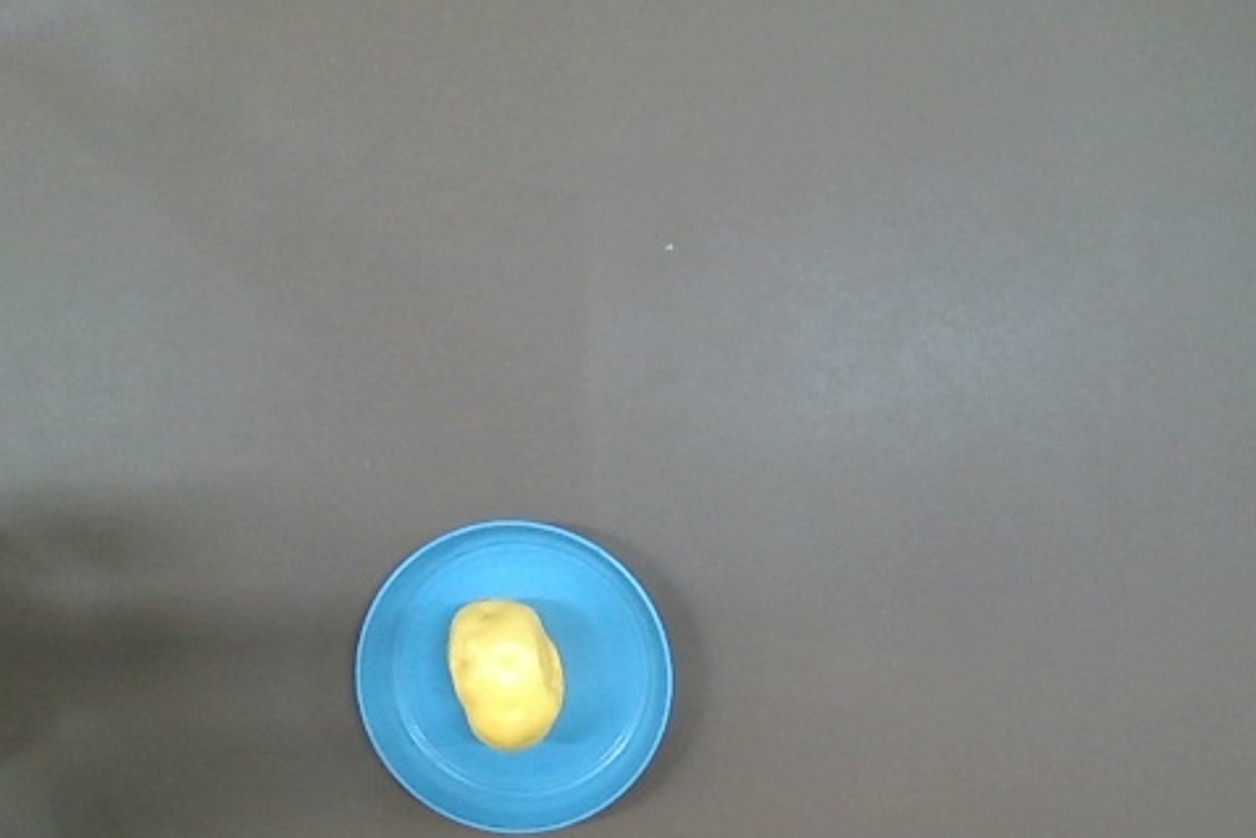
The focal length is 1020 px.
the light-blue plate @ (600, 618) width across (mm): 199
